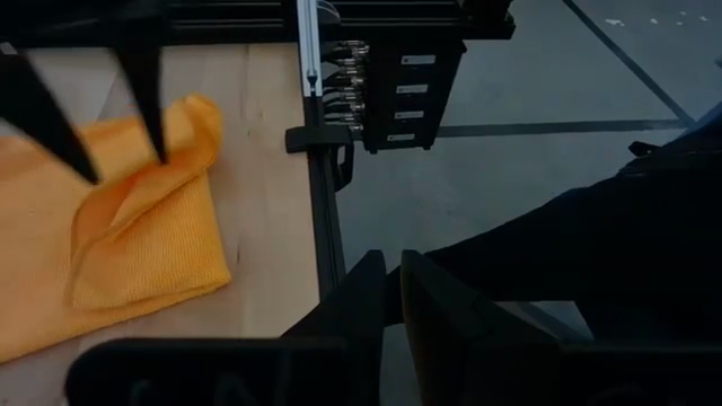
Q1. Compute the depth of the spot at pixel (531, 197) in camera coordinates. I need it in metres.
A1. 1.356 metres

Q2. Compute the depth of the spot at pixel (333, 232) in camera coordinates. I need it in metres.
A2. 0.288 metres

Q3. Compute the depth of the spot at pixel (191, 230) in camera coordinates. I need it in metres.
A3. 0.266 metres

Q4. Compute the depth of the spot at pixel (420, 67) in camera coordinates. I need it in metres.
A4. 0.479 metres

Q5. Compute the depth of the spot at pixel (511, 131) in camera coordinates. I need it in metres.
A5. 1.572 metres

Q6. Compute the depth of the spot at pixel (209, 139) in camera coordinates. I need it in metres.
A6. 0.298 metres

